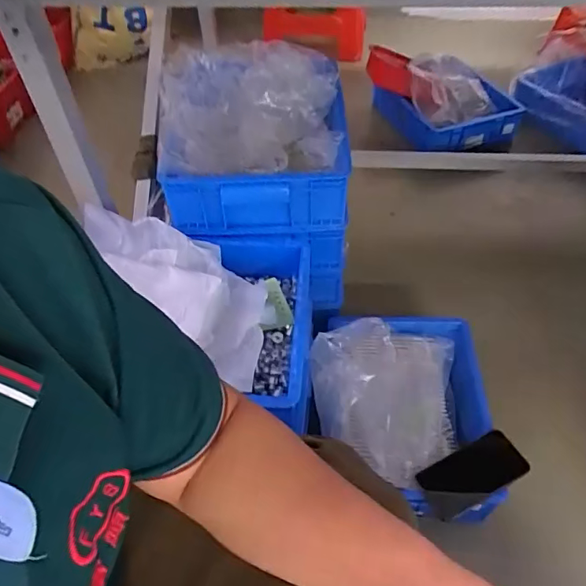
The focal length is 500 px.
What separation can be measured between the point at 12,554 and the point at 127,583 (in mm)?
259

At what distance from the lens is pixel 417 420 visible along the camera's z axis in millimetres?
798

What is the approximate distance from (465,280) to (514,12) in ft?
4.149

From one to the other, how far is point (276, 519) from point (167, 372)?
4.79 inches

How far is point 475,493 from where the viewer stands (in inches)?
28.49

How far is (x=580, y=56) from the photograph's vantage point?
1622mm

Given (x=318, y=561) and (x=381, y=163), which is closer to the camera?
(x=318, y=561)

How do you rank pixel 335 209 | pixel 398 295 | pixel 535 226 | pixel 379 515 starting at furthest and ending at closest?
pixel 535 226 > pixel 398 295 > pixel 335 209 > pixel 379 515

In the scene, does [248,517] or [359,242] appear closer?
[248,517]

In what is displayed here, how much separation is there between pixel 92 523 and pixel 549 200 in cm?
134.6

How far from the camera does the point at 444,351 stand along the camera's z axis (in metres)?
0.911

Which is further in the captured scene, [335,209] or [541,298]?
[541,298]

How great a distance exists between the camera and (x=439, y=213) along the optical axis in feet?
4.425

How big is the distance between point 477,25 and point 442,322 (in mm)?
1686

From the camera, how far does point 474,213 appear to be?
1337 mm

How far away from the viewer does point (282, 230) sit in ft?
2.685

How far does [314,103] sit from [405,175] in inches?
17.43

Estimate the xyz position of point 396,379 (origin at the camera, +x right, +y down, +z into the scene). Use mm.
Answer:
(176, 147, 844)

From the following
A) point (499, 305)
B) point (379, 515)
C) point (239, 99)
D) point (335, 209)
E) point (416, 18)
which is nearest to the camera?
point (379, 515)

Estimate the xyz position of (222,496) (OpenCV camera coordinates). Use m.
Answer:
(-0.049, 0.142, 0.346)

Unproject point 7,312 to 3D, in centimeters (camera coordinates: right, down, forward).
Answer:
(-11.6, 0.8, 20.1)

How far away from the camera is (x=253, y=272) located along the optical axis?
825mm

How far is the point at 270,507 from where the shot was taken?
327 mm
